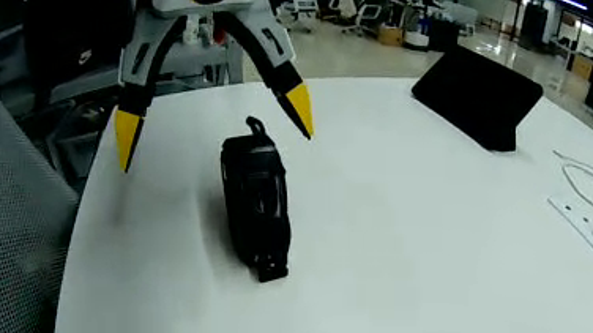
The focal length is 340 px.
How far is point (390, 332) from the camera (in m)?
0.224
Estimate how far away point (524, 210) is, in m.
0.337
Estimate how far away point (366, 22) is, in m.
4.372
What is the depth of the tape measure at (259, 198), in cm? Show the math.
Physical size ≈ 4.5 cm
Edges: (225, 202), (285, 196)
Size in the image = √((285 − 225)² + (202 − 196)²) = 60 px
Distance = focal length × physical size / size in the image = 340 × 4.5 / 60 = 25.5 cm
